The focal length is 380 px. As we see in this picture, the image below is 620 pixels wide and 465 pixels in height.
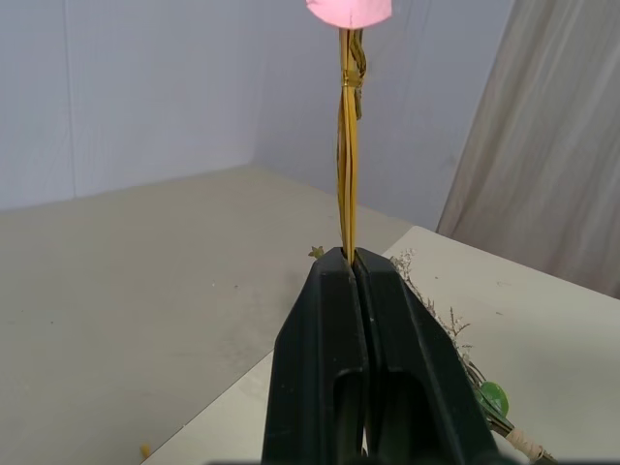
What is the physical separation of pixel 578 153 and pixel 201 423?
1.378 m

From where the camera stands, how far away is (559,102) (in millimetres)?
1186

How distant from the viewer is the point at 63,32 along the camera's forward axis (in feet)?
1.555

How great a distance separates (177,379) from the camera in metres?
0.307

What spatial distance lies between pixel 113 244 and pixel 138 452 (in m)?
0.296

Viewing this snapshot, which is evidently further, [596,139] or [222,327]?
[596,139]

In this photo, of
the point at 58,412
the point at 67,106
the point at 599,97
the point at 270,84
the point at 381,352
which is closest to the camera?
the point at 381,352

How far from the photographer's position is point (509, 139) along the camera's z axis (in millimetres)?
1297

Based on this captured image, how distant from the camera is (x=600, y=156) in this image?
117.3 cm

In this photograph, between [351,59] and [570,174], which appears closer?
[351,59]

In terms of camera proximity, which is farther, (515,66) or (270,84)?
(515,66)

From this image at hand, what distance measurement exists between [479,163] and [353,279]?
4.814 feet

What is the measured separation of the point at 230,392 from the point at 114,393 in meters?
0.086

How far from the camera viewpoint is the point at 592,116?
1151 millimetres

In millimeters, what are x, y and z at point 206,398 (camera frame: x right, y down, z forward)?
(-81, 129, 295)

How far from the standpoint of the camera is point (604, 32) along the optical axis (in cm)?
107.5

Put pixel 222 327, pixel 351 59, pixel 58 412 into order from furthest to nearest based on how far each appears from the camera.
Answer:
pixel 222 327 → pixel 58 412 → pixel 351 59

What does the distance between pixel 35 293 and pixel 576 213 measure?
1476 mm

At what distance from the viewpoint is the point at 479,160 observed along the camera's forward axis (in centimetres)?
138.4

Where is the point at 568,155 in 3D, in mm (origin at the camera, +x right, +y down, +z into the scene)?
(835, -257, 1221)

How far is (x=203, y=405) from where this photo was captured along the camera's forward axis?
289 mm

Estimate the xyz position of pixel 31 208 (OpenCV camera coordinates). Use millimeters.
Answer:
(-387, -36, 519)

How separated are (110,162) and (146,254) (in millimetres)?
219
